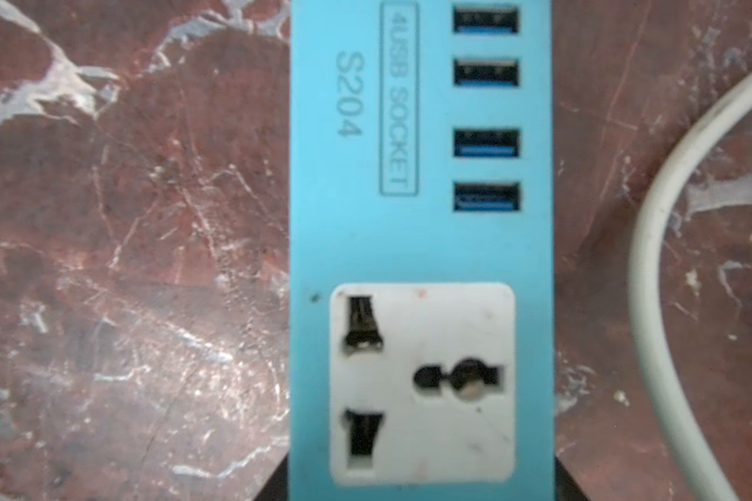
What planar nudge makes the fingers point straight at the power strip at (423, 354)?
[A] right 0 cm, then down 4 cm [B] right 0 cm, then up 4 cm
[B] right 0 cm, then up 4 cm
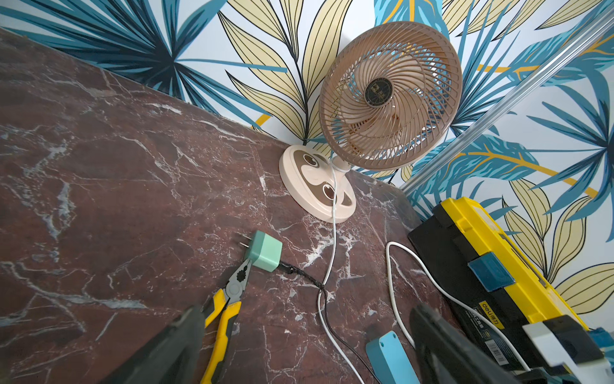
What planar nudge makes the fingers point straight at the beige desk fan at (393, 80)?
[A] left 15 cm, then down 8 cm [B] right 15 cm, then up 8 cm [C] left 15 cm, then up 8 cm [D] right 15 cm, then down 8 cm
[B] right 15 cm, then up 8 cm
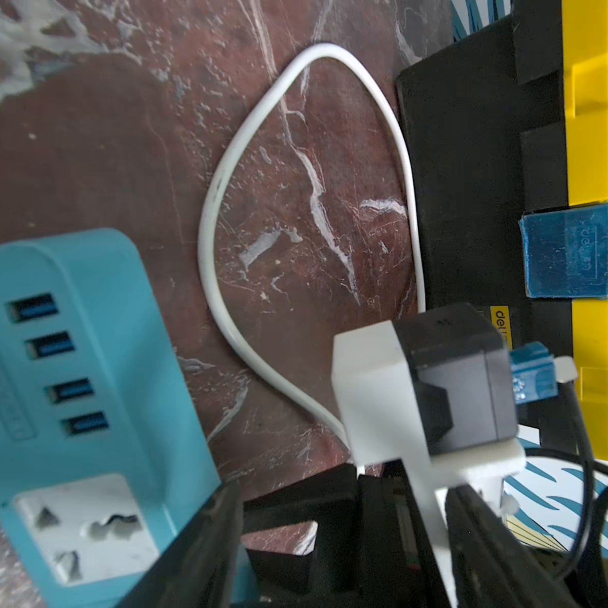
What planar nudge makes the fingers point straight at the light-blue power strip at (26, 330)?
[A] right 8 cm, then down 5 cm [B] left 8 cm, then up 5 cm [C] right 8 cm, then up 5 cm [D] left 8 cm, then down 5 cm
[B] left 8 cm, then up 5 cm
